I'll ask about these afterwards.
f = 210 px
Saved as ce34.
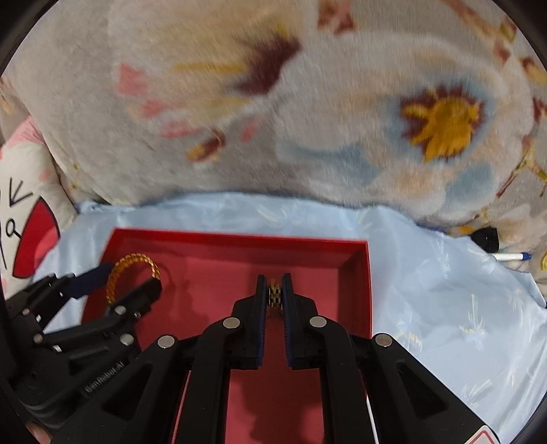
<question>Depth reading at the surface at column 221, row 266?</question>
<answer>Approx. 19.3cm.</answer>
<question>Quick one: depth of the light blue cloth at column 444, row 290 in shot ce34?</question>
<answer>Approx. 15.0cm.</answer>
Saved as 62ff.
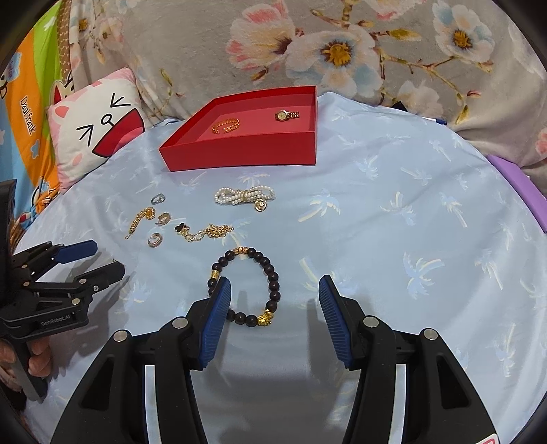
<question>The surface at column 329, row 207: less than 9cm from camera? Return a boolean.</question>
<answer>False</answer>
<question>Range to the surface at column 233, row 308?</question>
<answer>Approx. 14.4cm.</answer>
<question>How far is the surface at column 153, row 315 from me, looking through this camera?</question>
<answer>Approx. 14.1cm.</answer>
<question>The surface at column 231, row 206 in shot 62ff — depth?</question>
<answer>Approx. 23.0cm.</answer>
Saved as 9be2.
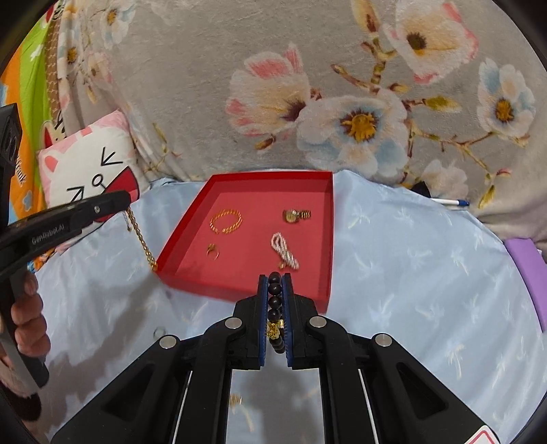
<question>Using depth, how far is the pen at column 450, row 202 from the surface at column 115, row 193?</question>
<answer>Approx. 55.9cm.</answer>
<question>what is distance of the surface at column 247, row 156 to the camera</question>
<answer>Approx. 46.6cm.</answer>
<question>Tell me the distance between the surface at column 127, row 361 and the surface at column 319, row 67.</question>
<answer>Approx. 52.6cm.</answer>
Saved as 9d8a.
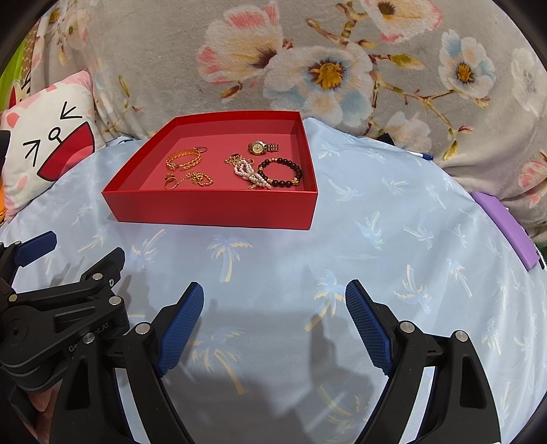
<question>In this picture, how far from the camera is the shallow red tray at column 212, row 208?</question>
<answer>Approx. 19.8cm.</answer>
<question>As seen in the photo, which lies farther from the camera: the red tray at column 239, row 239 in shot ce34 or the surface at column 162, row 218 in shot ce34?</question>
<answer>The surface at column 162, row 218 in shot ce34.</answer>
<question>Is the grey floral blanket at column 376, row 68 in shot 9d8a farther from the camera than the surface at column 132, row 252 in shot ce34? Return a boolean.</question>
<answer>True</answer>
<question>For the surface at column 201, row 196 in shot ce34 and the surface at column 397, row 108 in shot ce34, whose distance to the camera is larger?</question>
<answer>The surface at column 201, row 196 in shot ce34.</answer>
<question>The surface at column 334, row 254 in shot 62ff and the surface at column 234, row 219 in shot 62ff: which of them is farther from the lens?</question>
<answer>The surface at column 234, row 219 in shot 62ff.</answer>
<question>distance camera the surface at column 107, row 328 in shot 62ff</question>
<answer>Approx. 12.9cm.</answer>
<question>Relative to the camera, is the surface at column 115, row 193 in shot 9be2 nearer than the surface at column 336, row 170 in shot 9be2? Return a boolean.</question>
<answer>True</answer>
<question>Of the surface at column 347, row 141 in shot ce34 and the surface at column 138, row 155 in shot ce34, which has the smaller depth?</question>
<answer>The surface at column 347, row 141 in shot ce34.</answer>
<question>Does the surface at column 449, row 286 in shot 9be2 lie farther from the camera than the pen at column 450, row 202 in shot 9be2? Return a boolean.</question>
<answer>False</answer>
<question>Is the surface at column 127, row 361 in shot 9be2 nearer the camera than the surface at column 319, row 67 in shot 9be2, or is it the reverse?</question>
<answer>The surface at column 127, row 361 in shot 9be2.</answer>
